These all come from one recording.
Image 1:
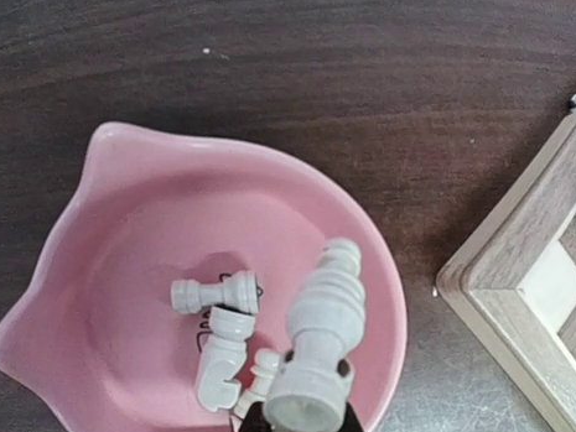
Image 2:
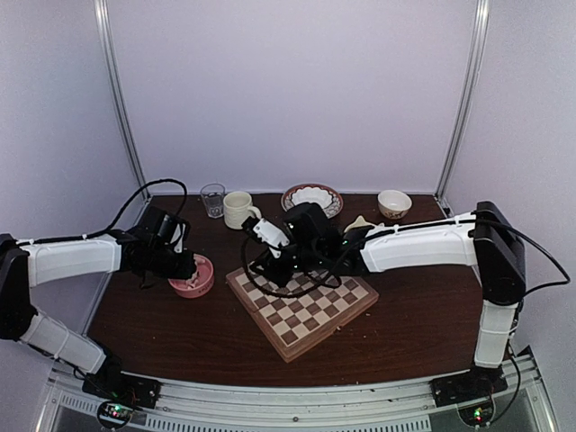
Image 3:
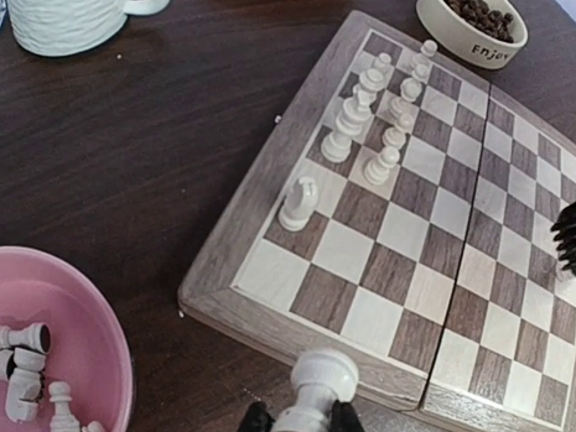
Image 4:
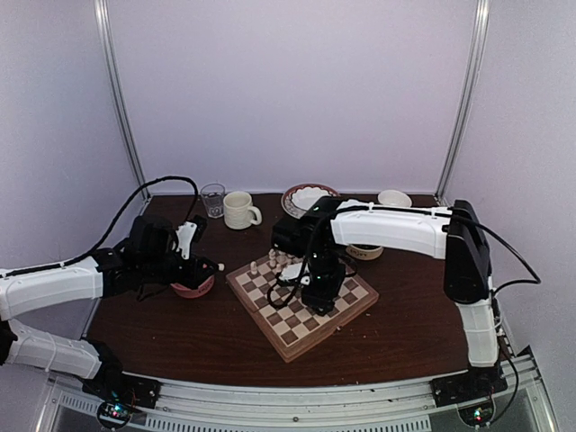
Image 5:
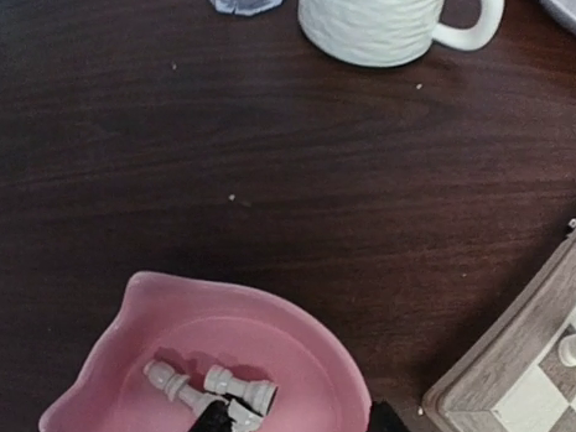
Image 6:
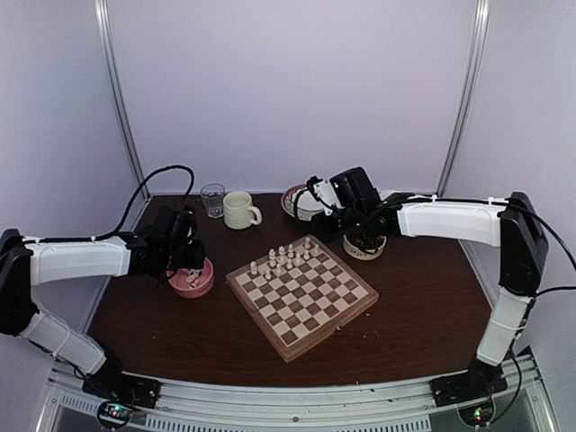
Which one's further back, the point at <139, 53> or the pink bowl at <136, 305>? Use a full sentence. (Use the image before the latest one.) Of the point at <139, 53> and the pink bowl at <136, 305>, the one farther from the camera is the point at <139, 53>.
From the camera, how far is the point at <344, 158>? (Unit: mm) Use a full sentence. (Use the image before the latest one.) The z-distance from the camera to the point at <344, 158> is 241 mm.
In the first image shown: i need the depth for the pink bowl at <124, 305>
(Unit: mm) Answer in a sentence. The distance from the camera to the pink bowl at <124, 305> comes out to 153 mm.
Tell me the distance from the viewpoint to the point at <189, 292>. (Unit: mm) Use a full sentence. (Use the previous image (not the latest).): As far as I can tell, the point at <189, 292> is 170 mm from the camera.
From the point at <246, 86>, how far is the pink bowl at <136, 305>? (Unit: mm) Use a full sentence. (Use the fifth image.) Going straight from the point at <246, 86> to the pink bowl at <136, 305> covers 161 mm.
